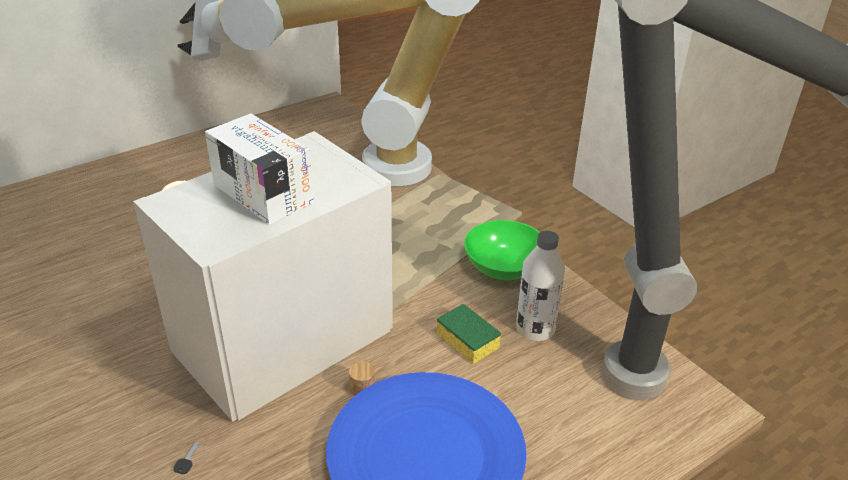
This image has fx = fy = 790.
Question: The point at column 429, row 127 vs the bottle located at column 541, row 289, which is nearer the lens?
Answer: the bottle located at column 541, row 289

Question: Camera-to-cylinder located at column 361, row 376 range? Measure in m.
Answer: about 1.099 metres

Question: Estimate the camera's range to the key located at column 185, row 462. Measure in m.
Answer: about 1.018 metres

